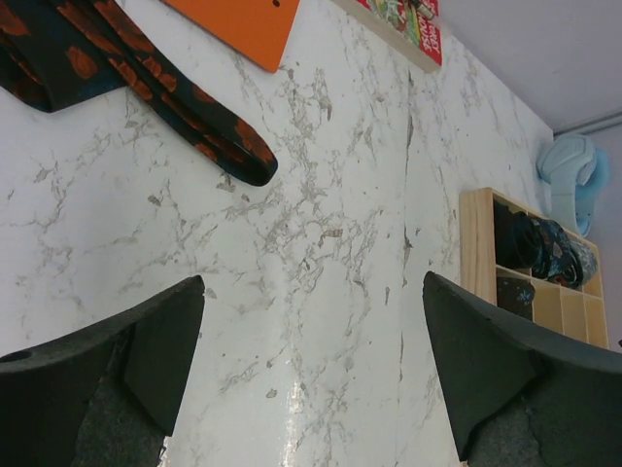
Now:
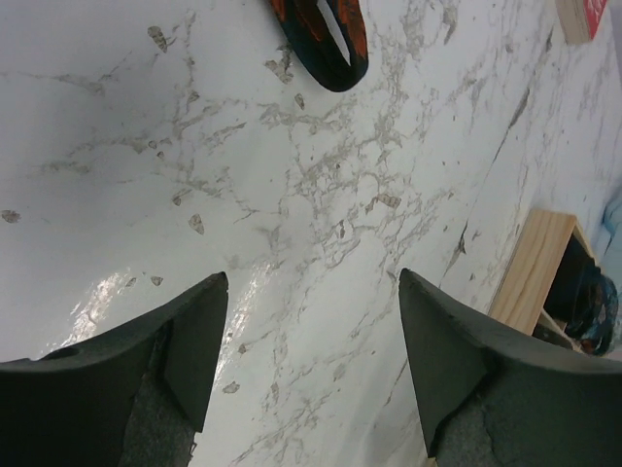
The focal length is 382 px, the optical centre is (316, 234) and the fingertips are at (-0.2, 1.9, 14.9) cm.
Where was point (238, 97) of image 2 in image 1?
[208, 212]
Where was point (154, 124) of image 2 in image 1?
[167, 246]
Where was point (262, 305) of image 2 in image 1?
[272, 331]
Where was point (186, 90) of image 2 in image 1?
[178, 221]
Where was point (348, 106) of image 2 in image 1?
[278, 187]
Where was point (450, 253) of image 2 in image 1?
[401, 251]
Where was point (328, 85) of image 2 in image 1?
[256, 184]
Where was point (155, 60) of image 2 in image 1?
[156, 213]
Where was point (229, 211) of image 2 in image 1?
[227, 279]
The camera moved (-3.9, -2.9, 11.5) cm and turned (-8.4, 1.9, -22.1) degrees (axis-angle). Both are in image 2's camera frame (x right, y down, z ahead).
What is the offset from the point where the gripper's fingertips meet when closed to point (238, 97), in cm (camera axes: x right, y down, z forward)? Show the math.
Match in image 1: (208, 212)
Lens distortion: small
Without the rotation = (208, 212) rotated by (8.4, -1.9, 22.1) degrees = (219, 112)
Disparity in x = 219 − 238 = -19 px
Pixels from centre = 219 − 316 = -97 px
Depth = (focal length × move right − pixels from centre × move ahead) / disparity = (382 × (-3.9) − (-97) × 11.5) / (-19) = (-1489.8 − (-1115.5)) / (-19) = -374.3 / (-19) = 19.7 cm
Right of the camera = (x − centre x) × depth / focal length = (238 − 316) × 19.7 / 382 = -4.0 cm
Down from the camera = (y − centre y) × depth / focal length = (97 − 234) × 19.7 / 382 = -7.1 cm
Offset = (right, down, depth) − fingertips = (-4.0, -7.1, 19.7) − (-0.2, 1.9, 14.9) = (-3.8, -9.0, 4.8) cm
Between the fingers? no
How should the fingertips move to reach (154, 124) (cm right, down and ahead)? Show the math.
Match in image 1: (167, 246)
Lens distortion: small
Without the rotation = (167, 246) rotated by (8.4, -1.9, 22.1) degrees = (167, 130)
Disparity in x = 167 − 154 = 13 px
Pixels from centre = 167 − 316 = -149 px
Depth = (focal length × move right − pixels from centre × move ahead) / disparity = (382 × (-3.9) − (-149) × 11.5) / 13 = (-1489.8 − (-1713.5)) / 13 = 223.7 / 13 = 17.2 cm
Right of the camera = (x − centre x) × depth / focal length = (154 − 316) × 17.2 / 382 = -7.3 cm
Down from the camera = (y − centre y) × depth / focal length = (124 − 234) × 17.2 / 382 = -5.0 cm
Offset = (right, down, depth) − fingertips = (-7.3, -5.0, 17.2) − (-0.2, 1.9, 14.9) = (-7.1, -6.9, 2.3) cm
Between the fingers? no
